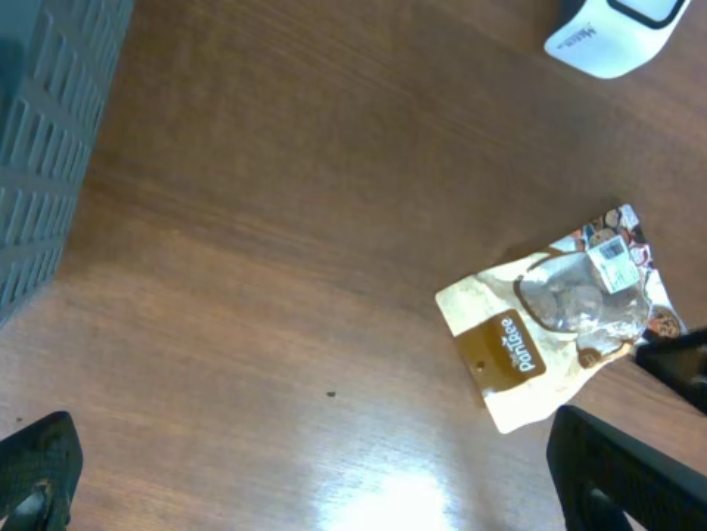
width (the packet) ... 147 mm
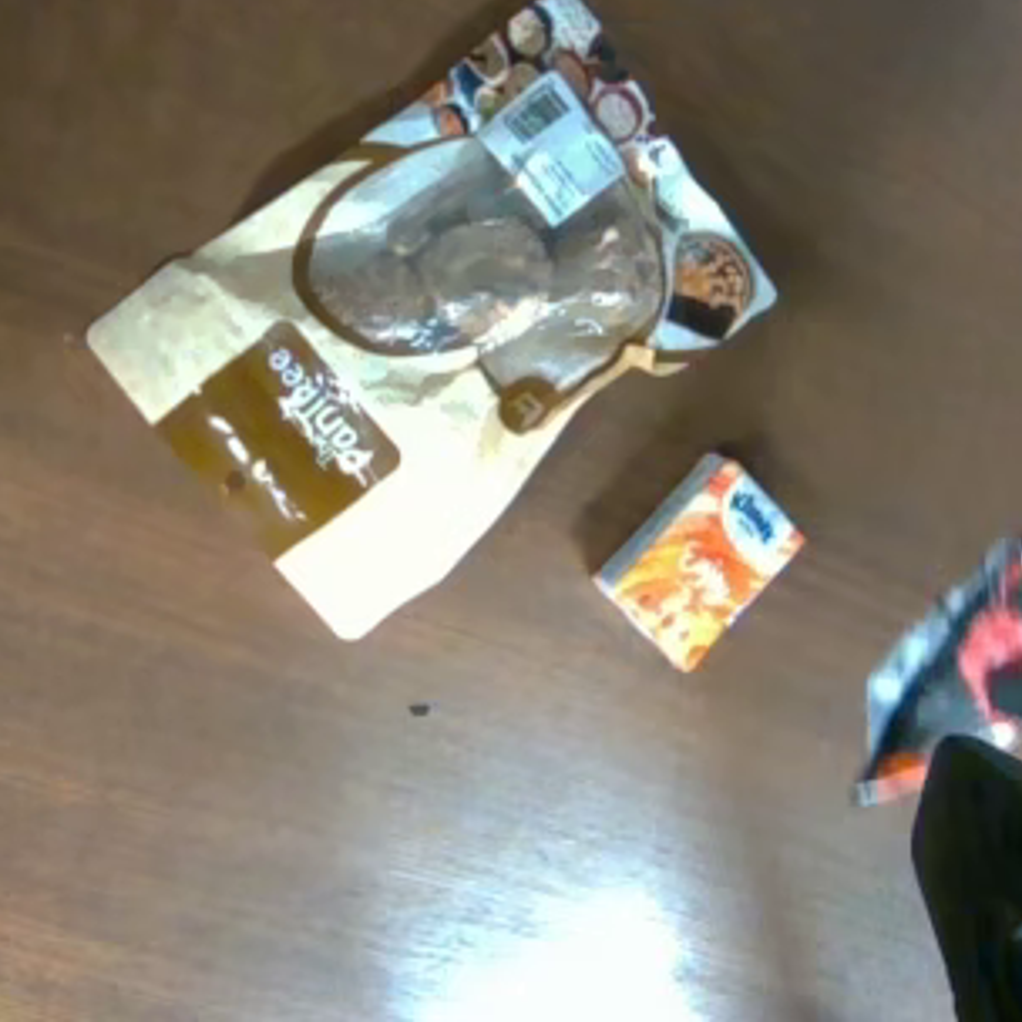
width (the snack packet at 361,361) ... 138 mm
